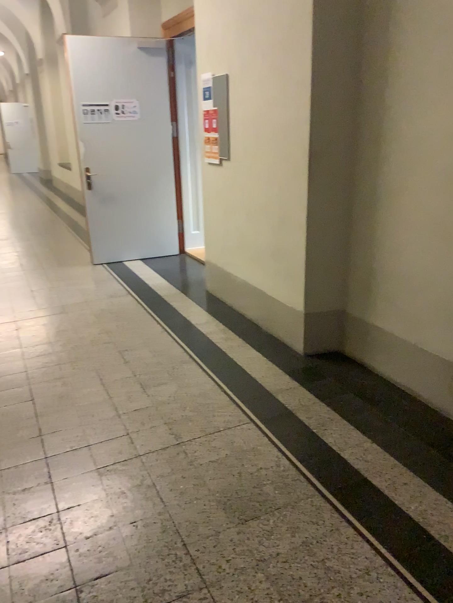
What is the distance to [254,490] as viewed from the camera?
2137mm

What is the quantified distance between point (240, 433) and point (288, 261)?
1.27 m

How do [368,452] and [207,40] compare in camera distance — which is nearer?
[368,452]

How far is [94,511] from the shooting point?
2.04m

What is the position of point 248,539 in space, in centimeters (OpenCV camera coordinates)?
(8, 92, 188)

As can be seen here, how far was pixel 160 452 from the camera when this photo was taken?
7.87ft

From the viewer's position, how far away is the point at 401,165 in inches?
104

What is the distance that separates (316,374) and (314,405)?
1.20 feet

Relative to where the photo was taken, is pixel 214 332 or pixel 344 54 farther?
pixel 214 332

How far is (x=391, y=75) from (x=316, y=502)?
2129mm

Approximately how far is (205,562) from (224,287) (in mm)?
2793

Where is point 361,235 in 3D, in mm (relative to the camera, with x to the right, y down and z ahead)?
(820, -360, 3037)

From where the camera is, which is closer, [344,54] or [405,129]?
[405,129]

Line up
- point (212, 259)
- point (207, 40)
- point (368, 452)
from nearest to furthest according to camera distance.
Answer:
1. point (368, 452)
2. point (207, 40)
3. point (212, 259)

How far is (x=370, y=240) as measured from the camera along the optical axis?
297 centimetres

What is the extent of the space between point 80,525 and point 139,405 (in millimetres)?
896

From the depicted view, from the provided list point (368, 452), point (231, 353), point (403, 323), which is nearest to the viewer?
point (368, 452)

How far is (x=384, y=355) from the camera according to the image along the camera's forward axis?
300cm

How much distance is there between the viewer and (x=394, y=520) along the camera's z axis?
1.95 m

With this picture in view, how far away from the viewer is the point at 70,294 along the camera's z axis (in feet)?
15.4

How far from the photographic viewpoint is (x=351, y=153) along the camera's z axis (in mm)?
3023

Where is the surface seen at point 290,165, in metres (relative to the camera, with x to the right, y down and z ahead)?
(0.40, -0.81, 3.12)

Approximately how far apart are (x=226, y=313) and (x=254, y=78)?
5.91ft
